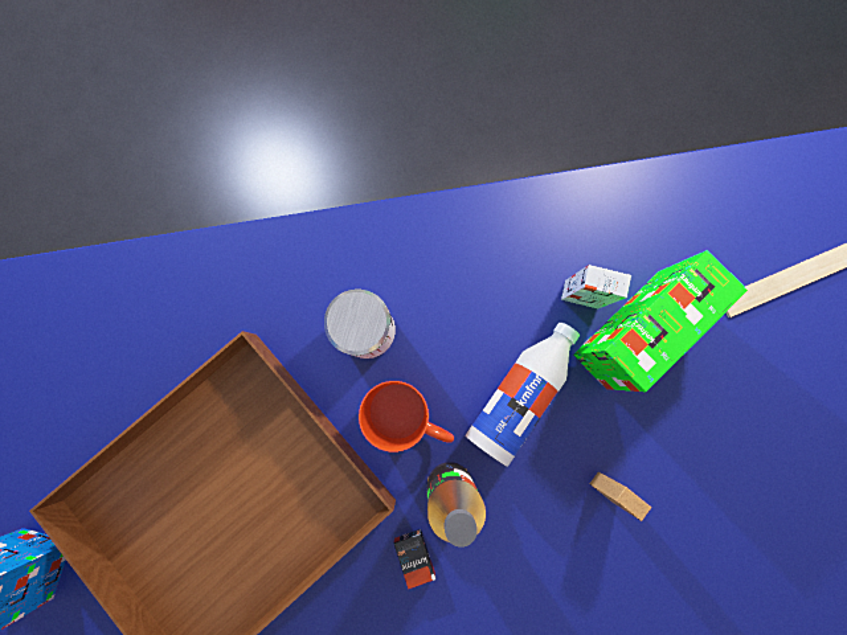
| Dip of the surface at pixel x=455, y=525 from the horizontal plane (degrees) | 1 |
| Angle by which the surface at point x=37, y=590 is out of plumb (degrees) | 0 |
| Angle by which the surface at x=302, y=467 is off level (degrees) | 0 |
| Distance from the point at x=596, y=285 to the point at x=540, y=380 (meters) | 0.128 |
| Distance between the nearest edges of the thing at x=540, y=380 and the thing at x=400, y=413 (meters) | 0.016 |
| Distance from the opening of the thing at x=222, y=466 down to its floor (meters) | 0.049 |
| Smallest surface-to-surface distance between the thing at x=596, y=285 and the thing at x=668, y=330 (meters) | 0.020 |
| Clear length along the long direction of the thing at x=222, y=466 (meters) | 0.313 |
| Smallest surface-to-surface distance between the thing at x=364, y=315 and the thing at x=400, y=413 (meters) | 0.036 |
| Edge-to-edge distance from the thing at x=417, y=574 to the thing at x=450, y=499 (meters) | 0.035 |
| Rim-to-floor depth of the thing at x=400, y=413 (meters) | 0.079 |
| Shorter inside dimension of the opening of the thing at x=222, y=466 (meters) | 0.275 |
